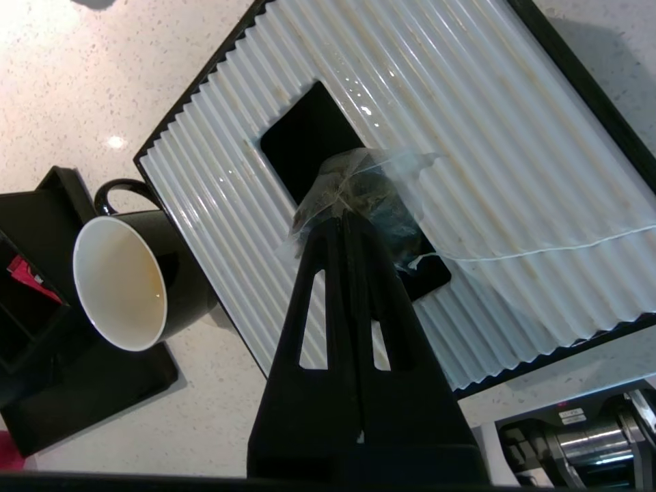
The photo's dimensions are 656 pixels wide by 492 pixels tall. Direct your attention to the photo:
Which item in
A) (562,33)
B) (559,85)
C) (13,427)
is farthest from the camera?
(13,427)

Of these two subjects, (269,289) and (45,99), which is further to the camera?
(45,99)

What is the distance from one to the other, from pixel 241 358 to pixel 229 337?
20 mm

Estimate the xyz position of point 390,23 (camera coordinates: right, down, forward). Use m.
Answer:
(0.016, -0.057, 0.114)

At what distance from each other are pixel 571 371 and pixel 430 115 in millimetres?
211

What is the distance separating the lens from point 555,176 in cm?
10.4

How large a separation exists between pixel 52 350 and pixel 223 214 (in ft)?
1.376

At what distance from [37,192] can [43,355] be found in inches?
6.98

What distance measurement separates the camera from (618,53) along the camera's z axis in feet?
0.704

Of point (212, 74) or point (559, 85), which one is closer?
point (559, 85)

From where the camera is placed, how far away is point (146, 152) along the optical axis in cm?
16.6

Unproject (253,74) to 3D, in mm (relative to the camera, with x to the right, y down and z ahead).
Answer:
(-23, -53, 135)

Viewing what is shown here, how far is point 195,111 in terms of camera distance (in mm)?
150

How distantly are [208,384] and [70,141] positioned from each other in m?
0.269

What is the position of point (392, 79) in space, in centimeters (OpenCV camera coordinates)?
(1.7, -4.4, 11.7)

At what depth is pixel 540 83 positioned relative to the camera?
10.2 cm

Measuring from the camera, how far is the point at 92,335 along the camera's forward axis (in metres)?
0.456

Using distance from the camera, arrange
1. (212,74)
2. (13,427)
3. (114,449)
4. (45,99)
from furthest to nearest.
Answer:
(13,427)
(114,449)
(45,99)
(212,74)

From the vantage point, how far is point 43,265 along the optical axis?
36.1cm

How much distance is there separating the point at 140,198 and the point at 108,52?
0.127 meters

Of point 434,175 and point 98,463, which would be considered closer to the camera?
point 434,175

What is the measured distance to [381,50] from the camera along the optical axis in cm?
11.6

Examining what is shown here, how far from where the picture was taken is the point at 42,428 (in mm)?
570
